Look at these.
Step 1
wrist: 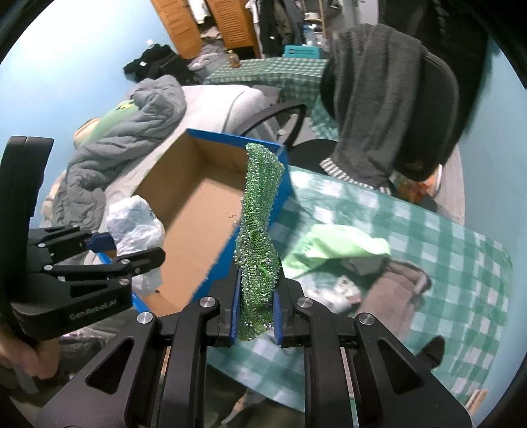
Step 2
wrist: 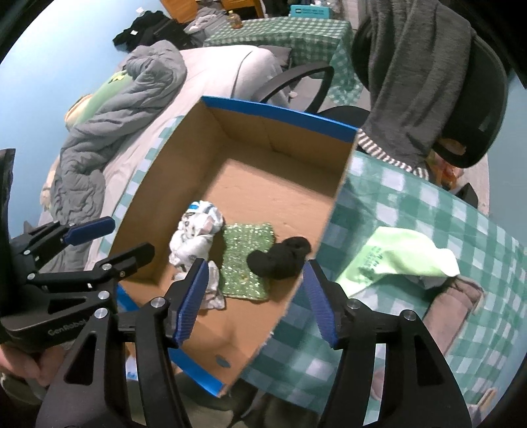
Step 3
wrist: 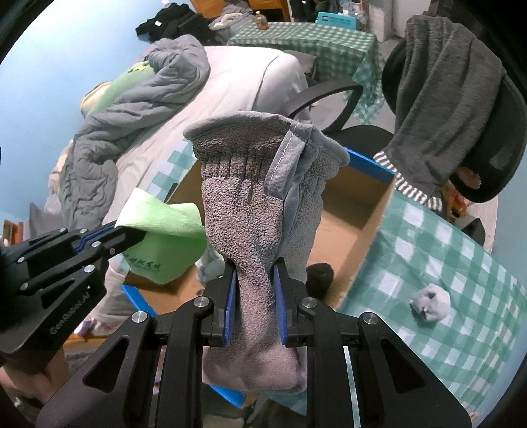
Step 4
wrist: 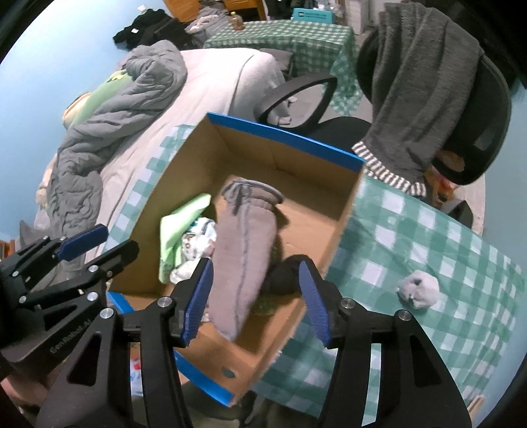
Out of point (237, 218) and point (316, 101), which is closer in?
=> Point (237, 218)
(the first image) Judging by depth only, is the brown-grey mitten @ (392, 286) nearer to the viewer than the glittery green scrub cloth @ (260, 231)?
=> No
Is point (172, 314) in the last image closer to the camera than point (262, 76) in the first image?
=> Yes
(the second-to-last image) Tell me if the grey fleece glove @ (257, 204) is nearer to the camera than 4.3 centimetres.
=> No
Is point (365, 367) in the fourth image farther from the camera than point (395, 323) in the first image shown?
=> No
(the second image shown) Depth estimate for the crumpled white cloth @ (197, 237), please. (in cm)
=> 24.8 centimetres
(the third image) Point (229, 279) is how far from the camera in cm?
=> 9.2 centimetres
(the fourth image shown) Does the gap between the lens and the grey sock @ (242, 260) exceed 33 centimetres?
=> No
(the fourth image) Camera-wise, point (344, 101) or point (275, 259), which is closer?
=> Point (275, 259)
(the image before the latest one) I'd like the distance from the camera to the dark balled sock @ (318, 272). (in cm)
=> 24.7 centimetres
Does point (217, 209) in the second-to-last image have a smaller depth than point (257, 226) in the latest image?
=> Yes
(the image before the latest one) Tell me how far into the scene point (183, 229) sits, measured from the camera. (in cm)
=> 14.3 centimetres
